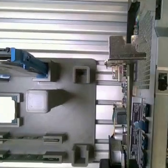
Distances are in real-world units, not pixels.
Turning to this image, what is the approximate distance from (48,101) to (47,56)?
17.3 cm

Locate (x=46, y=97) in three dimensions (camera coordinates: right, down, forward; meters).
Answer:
(-0.046, 0.017, 0.241)

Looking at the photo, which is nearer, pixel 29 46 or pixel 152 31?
pixel 152 31

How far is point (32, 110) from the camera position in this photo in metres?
0.242

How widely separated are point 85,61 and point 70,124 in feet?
0.423

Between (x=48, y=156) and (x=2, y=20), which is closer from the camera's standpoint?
(x=48, y=156)

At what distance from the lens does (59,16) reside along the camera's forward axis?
0.394 m

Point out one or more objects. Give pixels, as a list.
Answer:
- gpu (118, 119)

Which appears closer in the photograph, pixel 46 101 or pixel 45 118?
pixel 46 101

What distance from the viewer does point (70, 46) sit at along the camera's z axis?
390 mm

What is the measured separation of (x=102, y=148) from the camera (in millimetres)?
377

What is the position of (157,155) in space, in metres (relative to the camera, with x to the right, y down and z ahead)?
(0.081, 0.079, 0.201)

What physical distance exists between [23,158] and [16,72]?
170 millimetres

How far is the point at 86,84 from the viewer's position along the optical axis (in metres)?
0.379

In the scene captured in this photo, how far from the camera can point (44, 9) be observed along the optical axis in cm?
39.7

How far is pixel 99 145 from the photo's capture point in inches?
14.87

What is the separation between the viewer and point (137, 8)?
34.1cm

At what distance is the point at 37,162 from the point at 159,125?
261 mm
